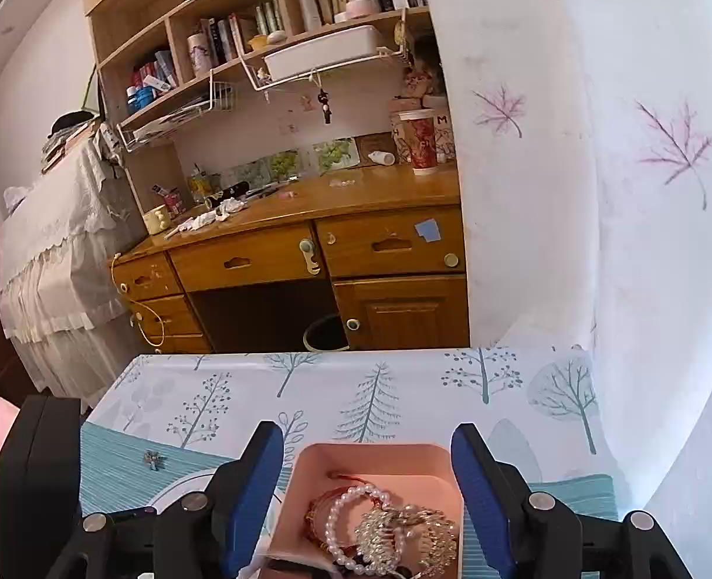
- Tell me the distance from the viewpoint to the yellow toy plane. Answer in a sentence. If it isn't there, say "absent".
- absent
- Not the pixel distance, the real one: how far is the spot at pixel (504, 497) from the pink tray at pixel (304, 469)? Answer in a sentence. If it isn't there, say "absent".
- I get 24.6 cm.
